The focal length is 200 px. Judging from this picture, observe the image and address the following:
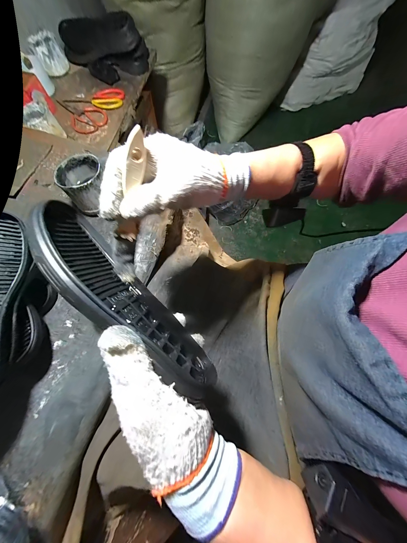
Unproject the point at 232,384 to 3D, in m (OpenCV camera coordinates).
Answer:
(0.056, 0.217, 0.385)

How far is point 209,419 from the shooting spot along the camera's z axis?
0.185 meters

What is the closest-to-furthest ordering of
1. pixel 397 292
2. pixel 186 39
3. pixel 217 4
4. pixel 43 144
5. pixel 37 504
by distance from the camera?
pixel 397 292
pixel 37 504
pixel 43 144
pixel 217 4
pixel 186 39

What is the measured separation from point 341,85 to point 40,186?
188.2cm

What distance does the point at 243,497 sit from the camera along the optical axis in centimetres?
16.3

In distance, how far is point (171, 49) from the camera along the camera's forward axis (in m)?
1.069

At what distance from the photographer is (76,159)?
0.424 m

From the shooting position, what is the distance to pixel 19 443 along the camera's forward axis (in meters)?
0.320

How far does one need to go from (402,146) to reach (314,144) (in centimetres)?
10.9

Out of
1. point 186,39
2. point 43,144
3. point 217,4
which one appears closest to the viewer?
point 43,144

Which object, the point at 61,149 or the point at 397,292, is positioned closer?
the point at 397,292

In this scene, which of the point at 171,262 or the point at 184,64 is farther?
the point at 184,64

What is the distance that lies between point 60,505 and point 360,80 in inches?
94.56

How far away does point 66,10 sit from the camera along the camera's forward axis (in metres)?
0.806

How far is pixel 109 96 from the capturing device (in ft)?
2.224

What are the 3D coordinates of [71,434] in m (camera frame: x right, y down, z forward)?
(-0.212, 0.262, 0.322)

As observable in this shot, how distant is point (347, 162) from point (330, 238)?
3.002ft

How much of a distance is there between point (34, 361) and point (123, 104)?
788mm

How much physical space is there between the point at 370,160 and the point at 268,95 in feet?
4.181

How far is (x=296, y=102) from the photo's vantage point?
4.544 feet

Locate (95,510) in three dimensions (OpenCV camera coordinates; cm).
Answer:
(-21.5, 47.7, 40.0)

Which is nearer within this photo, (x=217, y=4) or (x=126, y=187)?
(x=126, y=187)

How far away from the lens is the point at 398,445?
0.470 ft
